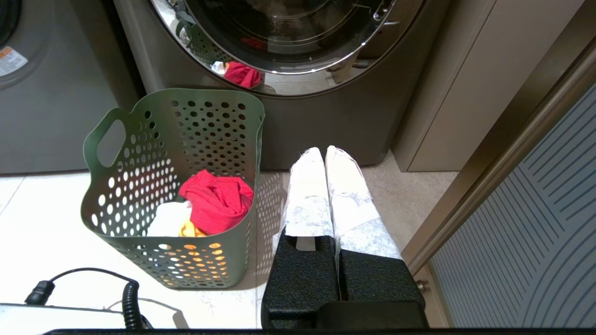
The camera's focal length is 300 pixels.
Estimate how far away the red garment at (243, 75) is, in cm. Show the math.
True span ≈ 7.4 cm
Edge pixels: (228, 68), (259, 82)
Span in the image = sqrt((259 - 228)^2 + (82 - 68)^2) = 34 px
Depth = focal length * true span / span in the image = 300 * 7.4 / 34 = 65.3 cm
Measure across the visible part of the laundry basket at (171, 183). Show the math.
True span ≈ 43.8 cm
Edge pixels: (167, 286), (175, 88)
Span in the image = sqrt((175 - 167)^2 + (286 - 88)^2) = 198 px
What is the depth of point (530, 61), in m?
0.70
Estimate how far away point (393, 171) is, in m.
0.98
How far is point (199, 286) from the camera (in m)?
0.68
